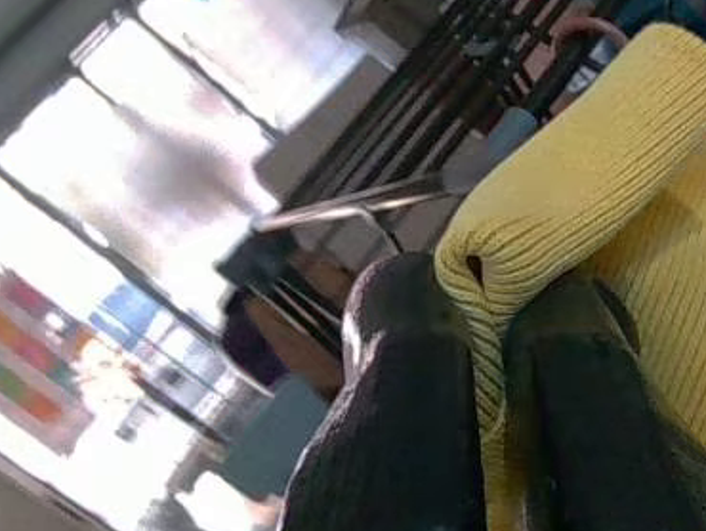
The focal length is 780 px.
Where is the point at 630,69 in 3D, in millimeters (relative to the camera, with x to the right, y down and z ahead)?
(34, -24, 91)

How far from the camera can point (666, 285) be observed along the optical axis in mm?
96

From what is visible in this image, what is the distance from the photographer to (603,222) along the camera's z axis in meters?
0.082

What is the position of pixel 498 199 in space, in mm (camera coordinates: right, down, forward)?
(16, -7, 83)

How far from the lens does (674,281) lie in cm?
9.7

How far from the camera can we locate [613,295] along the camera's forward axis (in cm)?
8.5

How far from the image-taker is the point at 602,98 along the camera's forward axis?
9.1 centimetres

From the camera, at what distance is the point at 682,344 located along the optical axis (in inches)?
3.69

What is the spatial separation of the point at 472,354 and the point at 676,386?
0.034 meters

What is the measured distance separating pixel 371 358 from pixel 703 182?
0.192 feet

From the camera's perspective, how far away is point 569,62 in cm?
48.9

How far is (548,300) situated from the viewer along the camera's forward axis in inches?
3.14

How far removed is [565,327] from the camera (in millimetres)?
73

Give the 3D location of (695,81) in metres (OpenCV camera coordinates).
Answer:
(0.040, -0.022, 0.087)

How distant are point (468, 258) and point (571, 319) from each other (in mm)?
13
